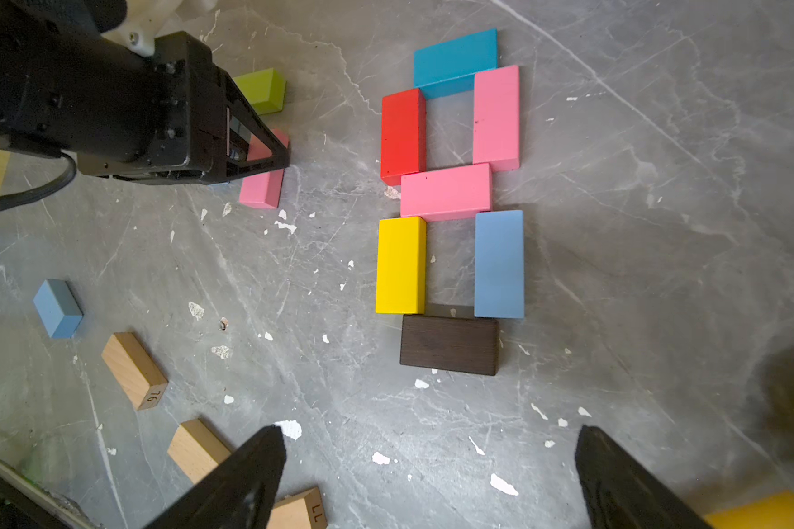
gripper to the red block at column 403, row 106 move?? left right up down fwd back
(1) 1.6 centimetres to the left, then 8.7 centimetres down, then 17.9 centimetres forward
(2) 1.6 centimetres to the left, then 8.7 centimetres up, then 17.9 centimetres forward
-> 2
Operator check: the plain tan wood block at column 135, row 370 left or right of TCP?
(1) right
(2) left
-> 2
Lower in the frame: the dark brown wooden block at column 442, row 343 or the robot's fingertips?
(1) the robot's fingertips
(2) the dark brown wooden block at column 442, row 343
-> 1
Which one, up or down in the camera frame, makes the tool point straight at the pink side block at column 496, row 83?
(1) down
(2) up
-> 2
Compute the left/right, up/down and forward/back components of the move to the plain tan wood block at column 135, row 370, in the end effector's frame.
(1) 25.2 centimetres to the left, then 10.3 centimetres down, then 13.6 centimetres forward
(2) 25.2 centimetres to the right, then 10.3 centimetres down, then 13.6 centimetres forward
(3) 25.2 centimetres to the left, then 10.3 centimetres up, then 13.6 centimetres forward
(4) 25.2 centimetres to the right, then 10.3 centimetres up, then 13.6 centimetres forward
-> 1
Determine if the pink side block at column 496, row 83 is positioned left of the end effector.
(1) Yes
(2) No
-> 2
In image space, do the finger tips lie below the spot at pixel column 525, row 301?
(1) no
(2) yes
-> 2
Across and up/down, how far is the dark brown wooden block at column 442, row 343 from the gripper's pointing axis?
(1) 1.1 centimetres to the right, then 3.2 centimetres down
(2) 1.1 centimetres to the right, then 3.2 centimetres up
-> 1
